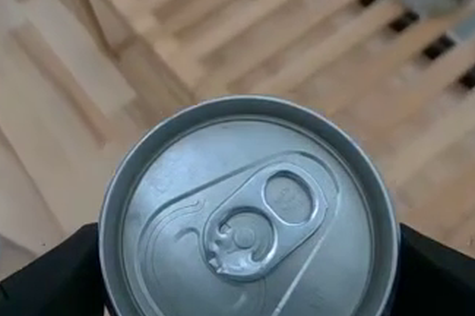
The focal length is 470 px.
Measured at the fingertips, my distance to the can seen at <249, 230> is 18 millimeters.
